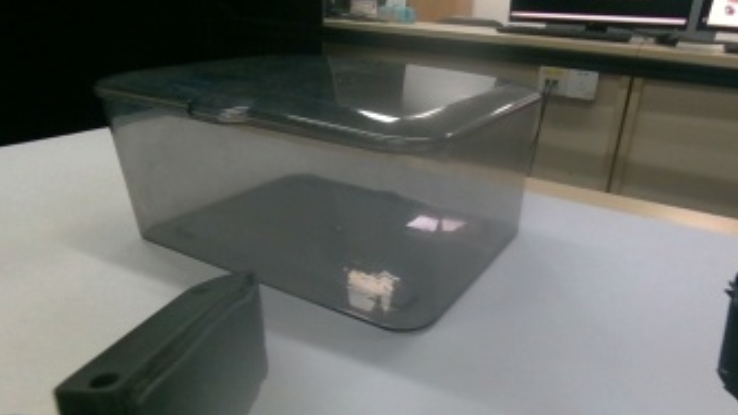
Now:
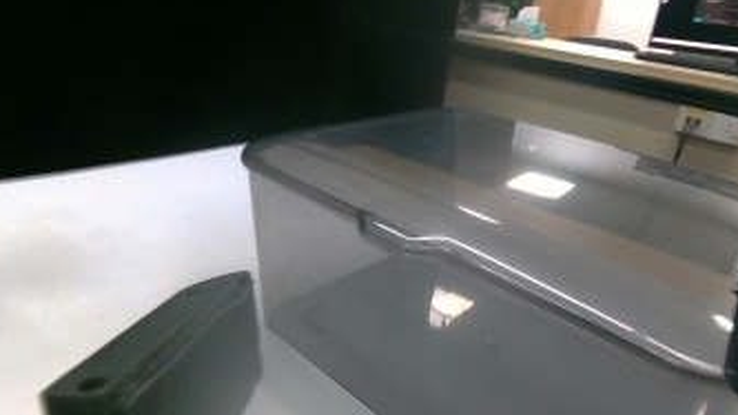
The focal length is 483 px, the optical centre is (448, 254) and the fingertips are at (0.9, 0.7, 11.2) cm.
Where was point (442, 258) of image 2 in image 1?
[249, 125]
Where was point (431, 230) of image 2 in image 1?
[239, 106]
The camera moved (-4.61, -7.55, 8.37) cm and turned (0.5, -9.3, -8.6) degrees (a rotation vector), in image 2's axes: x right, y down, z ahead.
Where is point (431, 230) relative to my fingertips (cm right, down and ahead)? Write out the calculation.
In image 1: (239, 106)
Lens distortion: small
Corrected for the turn = (239, 106) rotated by (-0.5, 9.3, 8.6) degrees = (349, 96)
Disparity in y = 96 − 230 = -134 px
Pixels from centre = 96 − 254 = -158 px
Depth = (focal length × move down − pixels from centre × move ahead) / disparity = (483 × (-7.55) − (-158) × 8.37) / (-134) = (-3646.65 − (-1322.46)) / (-134) = -2324.19 / (-134) = 17.3 cm
Right of the camera = (x − centre x) × depth / focal length = (431 − 448) × 17.3 / 483 = -0.6 cm
Down from the camera = (y − centre y) × depth / focal length = (230 − 254) × 17.3 / 483 = -0.9 cm
From the fingertips = (right, down, depth) − fingertips = (-0.6, -0.9, 17.3) − (0.9, 0.7, 11.2) = (-1.5, -1.6, 6.1) cm
Would the fingertips close on that exact spot? no
